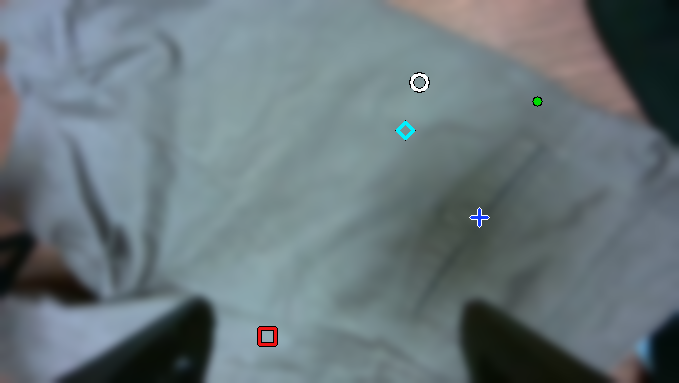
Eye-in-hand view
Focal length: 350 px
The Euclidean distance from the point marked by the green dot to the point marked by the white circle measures 70 millimetres.
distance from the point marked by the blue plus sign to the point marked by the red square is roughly 178 millimetres
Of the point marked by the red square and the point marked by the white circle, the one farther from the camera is the point marked by the red square.
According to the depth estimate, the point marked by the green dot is 199 millimetres from the camera.
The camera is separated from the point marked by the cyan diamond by 224 millimetres.
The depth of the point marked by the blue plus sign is 214 millimetres.
